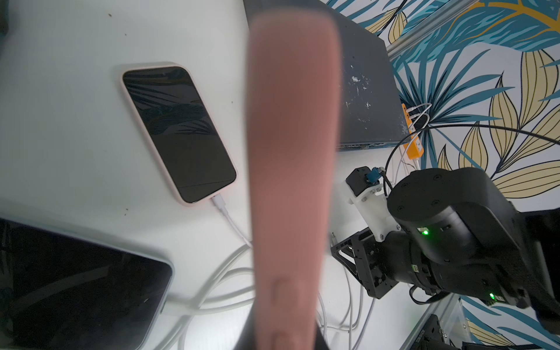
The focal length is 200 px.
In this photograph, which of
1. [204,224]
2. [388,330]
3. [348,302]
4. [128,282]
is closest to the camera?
[128,282]

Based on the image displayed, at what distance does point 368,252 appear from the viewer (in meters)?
0.257

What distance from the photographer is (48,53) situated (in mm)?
177

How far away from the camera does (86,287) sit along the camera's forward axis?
0.155 m

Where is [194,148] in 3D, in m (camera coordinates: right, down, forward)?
(-0.099, -0.027, 0.226)

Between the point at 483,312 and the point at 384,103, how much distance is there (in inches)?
26.14

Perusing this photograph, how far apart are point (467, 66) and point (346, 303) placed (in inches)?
27.30

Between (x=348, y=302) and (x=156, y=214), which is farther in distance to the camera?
(x=348, y=302)

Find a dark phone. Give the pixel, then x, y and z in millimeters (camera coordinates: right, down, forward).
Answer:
(75,288), at (-158, 83, 152)

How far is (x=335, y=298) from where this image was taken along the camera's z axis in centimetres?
31.7

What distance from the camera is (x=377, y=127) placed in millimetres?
436

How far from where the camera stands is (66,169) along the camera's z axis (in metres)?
0.169

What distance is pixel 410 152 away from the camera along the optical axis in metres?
0.605

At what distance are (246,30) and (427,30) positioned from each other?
2.067 feet

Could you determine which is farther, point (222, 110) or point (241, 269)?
point (222, 110)

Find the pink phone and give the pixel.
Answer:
(294,151)

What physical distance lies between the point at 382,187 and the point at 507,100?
0.540 metres

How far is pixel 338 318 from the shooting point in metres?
0.311

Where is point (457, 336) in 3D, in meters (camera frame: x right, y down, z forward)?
(0.497, 0.425, 0.547)
